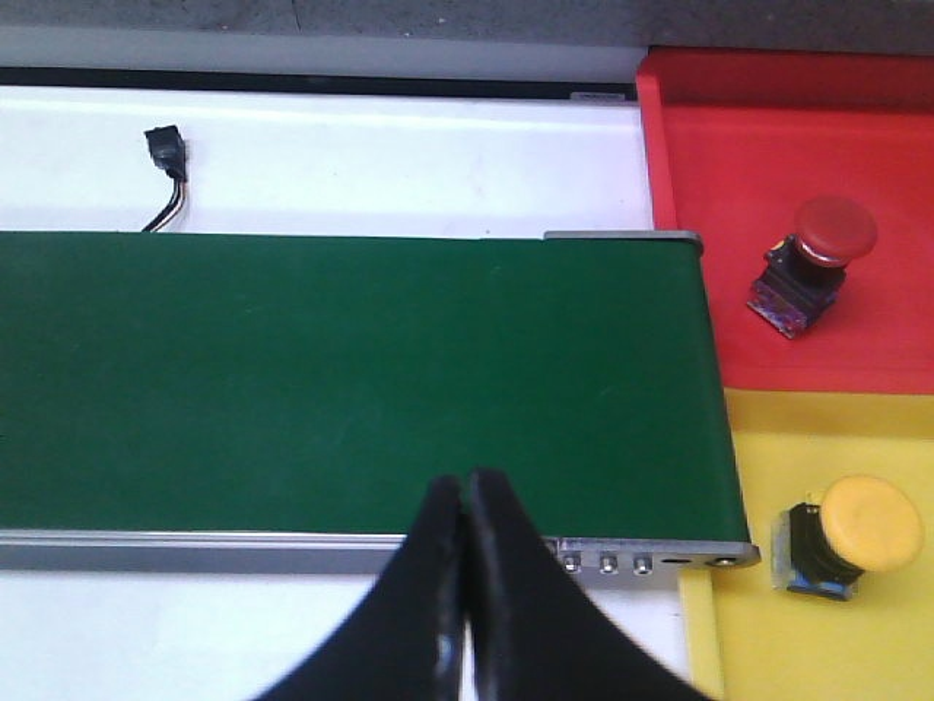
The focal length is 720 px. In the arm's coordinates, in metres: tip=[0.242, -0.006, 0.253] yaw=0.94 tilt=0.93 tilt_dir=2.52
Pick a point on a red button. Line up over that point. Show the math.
Red button: pixel (817, 256)
Going straight down, the gripper lands at: (491, 681)
Gap right in the picture ≈ 0.164 m
Gap up in the picture ≈ 0.183 m
Picture right, in the arm's axes = (cos(yaw), sin(yaw)) = (cos(0.94), sin(0.94)) = (0.590, 0.808)
Picture up, in the arm's axes = (-sin(yaw), cos(yaw)) = (-0.808, 0.590)
Move = gap right × picture right + gap up × picture up = 0.164 × (0.590, 0.808) + 0.183 × (-0.808, 0.590) = (-0.051, 0.240) m
Target = tip + move = (0.242, -0.006) + (-0.051, 0.240) = (0.191, 0.234) m
Length of the move = √((-0.051)² + 0.240²) = 0.245 m
Lined up to begin with (within 0.02 m)? 0.245 ≥ 0.02, so no
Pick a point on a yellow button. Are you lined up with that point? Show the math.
Yellow button: pixel (848, 533)
Going straight down, the gripper lands at: (491, 681)
Gap right in the picture ≈ 0.138 m
Gap up in the picture ≈ 0.049 m
Picture right, in the arm's axes = (cos(yaw), sin(yaw)) = (cos(0.94), sin(0.94)) = (0.590, 0.808)
Picture up, in the arm's axes = (-sin(yaw), cos(yaw)) = (-0.808, 0.590)
Move = gap right × picture right + gap up × picture up = 0.138 × (0.590, 0.808) + 0.049 × (-0.808, 0.590) = (0.042, 0.140) m
Target = tip + move = (0.242, -0.006) + (0.042, 0.140) = (0.284, 0.134) m
Length of the move = √(0.042² + 0.140²) = 0.146 m
Lined up (within 0.02 m)? 0.146 ≥ 0.02, so no
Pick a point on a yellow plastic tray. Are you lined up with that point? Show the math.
Yellow plastic tray: pixel (731, 641)
Going straight down, the gripper lands at: (491, 681)
Gap right in the picture ≈ 0.109 m
Gap up in the picture ≈ 0.024 m
Picture right, in the arm's axes = (cos(yaw), sin(yaw)) = (cos(0.94), sin(0.94)) = (0.590, 0.808)
Picture up, in the arm's axes = (-sin(yaw), cos(yaw)) = (-0.808, 0.590)
Move = gap right × picture right + gap up × picture up = 0.109 × (0.590, 0.808) + 0.024 × (-0.808, 0.590) = (0.045, 0.102) m
Target = tip + move = (0.242, -0.006) + (0.045, 0.102) = (0.287, 0.096) m
Length of the move = √(0.045² + 0.102²) = 0.111 m
Lined up (within 0.02 m)? 0.111 ≥ 0.02, so no
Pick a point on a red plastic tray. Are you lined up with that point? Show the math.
Red plastic tray: pixel (701, 130)
Going straight down, the gripper lands at: (491, 681)
Gap right in the picture ≈ 0.153 m
Gap up in the picture ≈ 0.341 m
Picture right, in the arm's axes = (cos(yaw), sin(yaw)) = (cos(0.94), sin(0.94)) = (0.590, 0.808)
Picture up, in the arm's axes = (-sin(yaw), cos(yaw)) = (-0.808, 0.590)
Move = gap right × picture right + gap up × picture up = 0.153 × (0.590, 0.808) + 0.341 × (-0.808, 0.590) = (-0.185, 0.325) m
Target = tip + move = (0.242, -0.006) + (-0.185, 0.325) = (0.057, 0.319) m
Length of the move = √((-0.185)² + 0.325²) = 0.374 m
Lined up (within 0.02 m)? 0.374 ≥ 0.02, so no
